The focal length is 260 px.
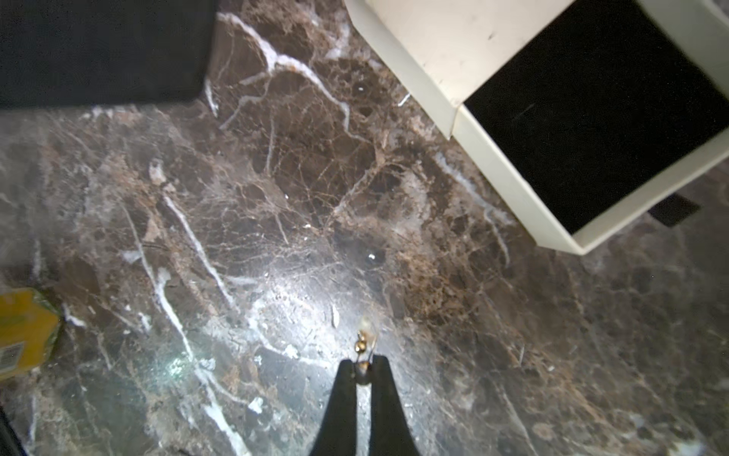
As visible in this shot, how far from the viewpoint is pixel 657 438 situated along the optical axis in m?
0.11

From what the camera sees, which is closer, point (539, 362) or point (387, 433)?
point (387, 433)

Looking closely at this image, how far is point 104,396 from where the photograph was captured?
180 millimetres

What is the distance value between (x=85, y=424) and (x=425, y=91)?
0.30 metres

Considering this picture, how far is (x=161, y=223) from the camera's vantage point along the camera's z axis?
0.547 feet

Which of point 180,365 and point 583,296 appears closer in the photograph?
point 583,296

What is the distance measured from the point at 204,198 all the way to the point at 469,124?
154mm

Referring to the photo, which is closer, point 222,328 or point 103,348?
point 222,328

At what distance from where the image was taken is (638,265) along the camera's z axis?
111mm

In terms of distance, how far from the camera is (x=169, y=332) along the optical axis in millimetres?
166

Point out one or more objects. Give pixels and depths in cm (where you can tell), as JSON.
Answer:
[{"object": "jewelry box", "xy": [454, 47], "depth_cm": 9.2}, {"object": "tiny earring", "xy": [365, 341]}, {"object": "desk", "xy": [276, 197], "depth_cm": 14.9}]

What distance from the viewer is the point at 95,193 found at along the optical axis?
179mm

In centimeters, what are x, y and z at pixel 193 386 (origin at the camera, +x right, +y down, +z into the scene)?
(-10.9, 9.5, 16.3)

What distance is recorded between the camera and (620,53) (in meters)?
0.10

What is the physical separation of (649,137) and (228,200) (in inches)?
7.83

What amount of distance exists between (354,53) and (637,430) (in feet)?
0.70

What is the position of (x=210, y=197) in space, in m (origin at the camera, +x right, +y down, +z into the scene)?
(-0.095, -0.017, 0.158)

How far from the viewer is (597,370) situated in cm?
11.5
